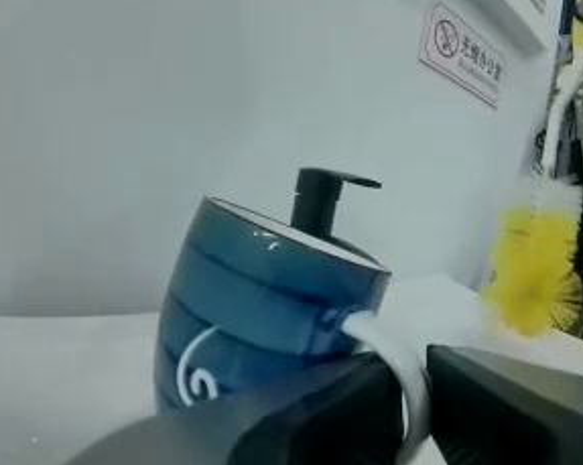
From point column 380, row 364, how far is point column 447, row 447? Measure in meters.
0.039
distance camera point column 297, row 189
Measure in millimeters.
286
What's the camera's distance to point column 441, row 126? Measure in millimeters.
446
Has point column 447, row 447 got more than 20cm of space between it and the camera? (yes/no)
no
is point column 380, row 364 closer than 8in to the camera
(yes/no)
yes
